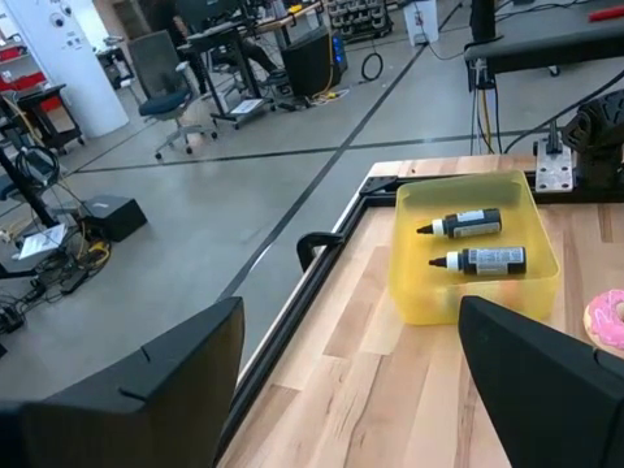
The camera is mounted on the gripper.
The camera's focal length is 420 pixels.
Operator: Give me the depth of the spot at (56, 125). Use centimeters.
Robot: 586.2 cm.
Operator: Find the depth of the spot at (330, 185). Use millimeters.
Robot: 2912 mm.
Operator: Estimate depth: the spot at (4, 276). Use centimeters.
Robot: 288.9 cm.
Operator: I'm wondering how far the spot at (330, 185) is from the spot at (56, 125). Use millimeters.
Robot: 4866 mm.
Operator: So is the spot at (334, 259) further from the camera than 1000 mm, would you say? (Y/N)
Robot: N.
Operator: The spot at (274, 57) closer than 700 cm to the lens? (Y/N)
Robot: Y.
